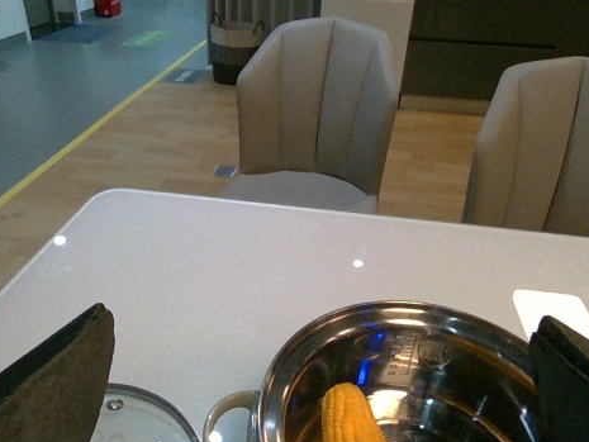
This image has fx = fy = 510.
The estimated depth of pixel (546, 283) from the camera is 71.6 centimetres.
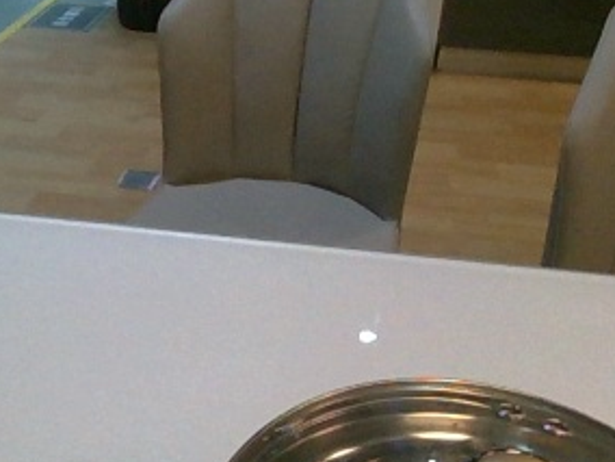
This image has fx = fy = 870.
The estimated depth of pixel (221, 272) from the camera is 80.2 centimetres.
